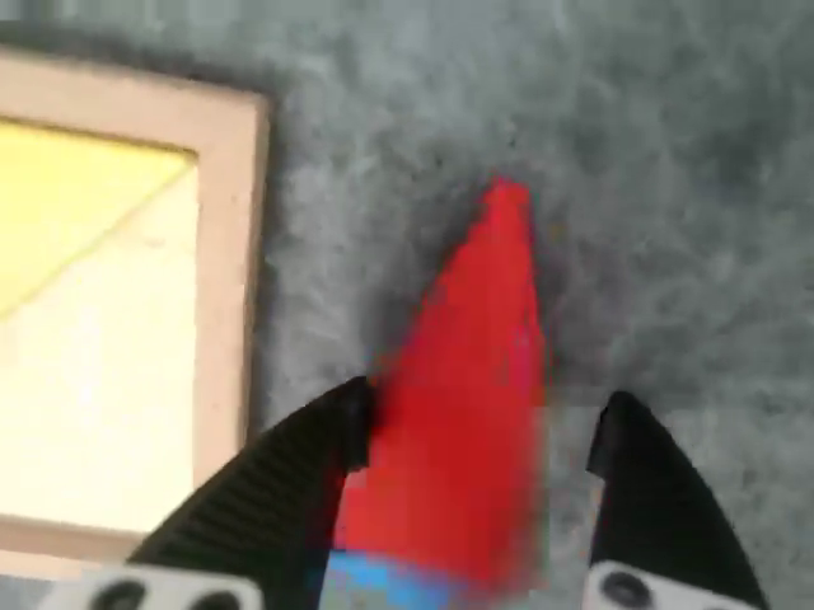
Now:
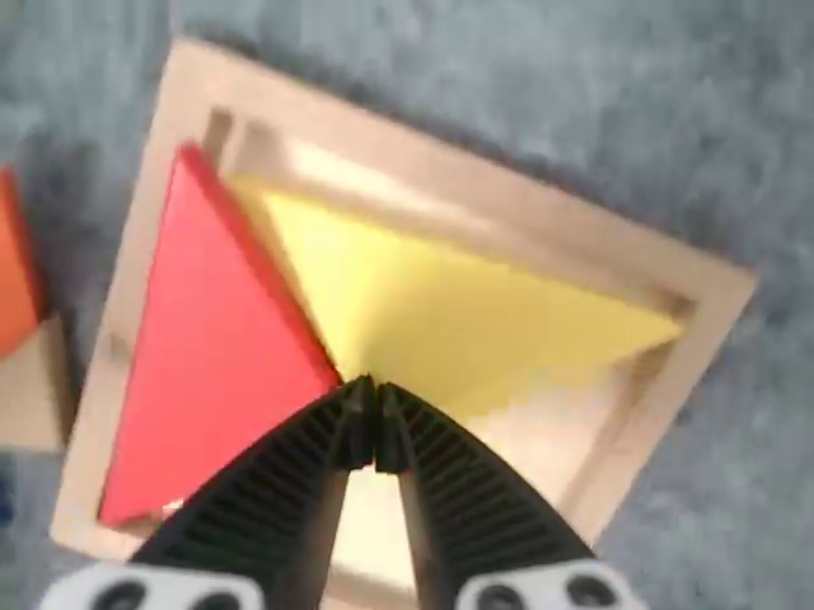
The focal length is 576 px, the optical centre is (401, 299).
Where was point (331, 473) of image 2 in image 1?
on the gripper
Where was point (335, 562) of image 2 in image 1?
[22, 510]
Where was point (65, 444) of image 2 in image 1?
out of view
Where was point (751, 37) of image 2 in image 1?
out of view
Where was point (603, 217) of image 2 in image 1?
[22, 80]
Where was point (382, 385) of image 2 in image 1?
out of view
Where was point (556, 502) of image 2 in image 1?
[191, 412]
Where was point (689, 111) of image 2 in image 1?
out of view
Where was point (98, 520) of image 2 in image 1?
out of view
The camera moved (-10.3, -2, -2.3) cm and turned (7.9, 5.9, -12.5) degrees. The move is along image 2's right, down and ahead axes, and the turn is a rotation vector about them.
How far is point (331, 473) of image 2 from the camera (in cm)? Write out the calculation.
Same point in image 1: it moves with the camera, so can't triangulate
Depth by eye: about 9.8 cm
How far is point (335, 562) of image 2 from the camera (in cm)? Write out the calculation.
Same point in image 1: (22, 510)
Lens distortion: small
Without the rotation = (22, 510) rotated by (-7.9, -5.9, 12.5) degrees = (-147, 518)
Parallax in x = -147 - 335 = -482 px
Pixels from centre = -147 - 401 = -548 px
Depth = (focal length * move right - pixels from centre * move ahead) / parallax = (576 * (-10.3) - (-548) * (-2.3)) / (-482) = (-5932.8 - 1260.4) / (-482) = -7193.2 / (-482) = 14.9 cm
